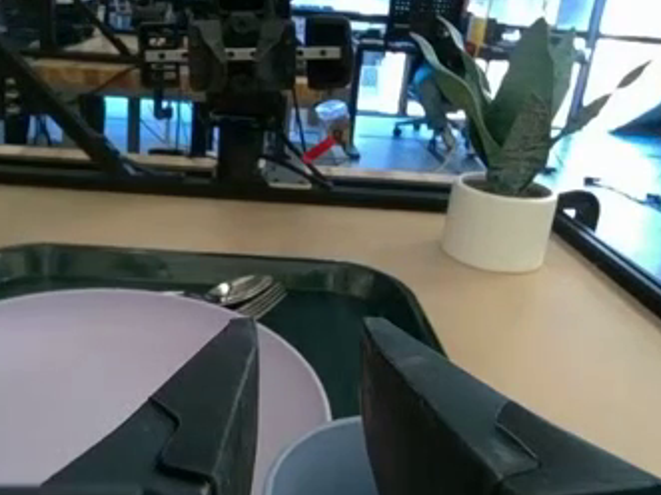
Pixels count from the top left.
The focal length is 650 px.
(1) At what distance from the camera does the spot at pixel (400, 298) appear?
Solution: 51cm
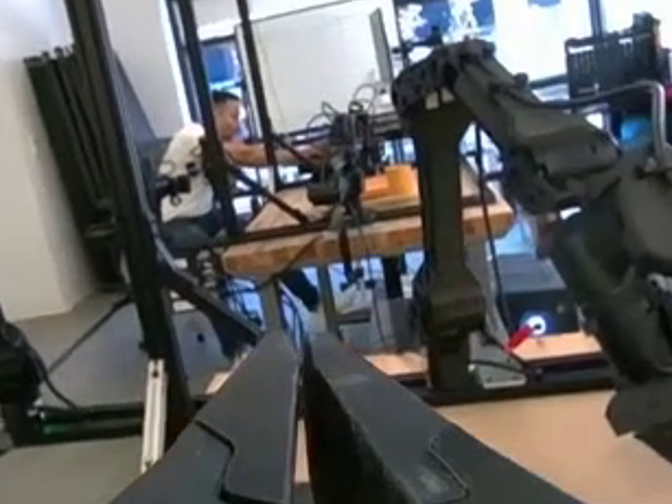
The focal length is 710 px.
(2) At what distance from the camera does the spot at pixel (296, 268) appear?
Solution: 189cm
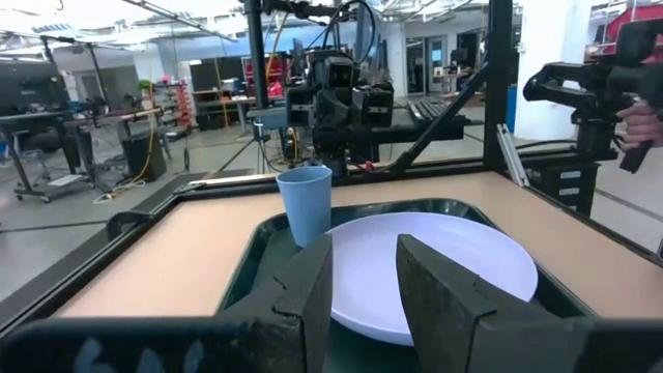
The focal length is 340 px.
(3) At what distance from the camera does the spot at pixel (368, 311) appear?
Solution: 38cm
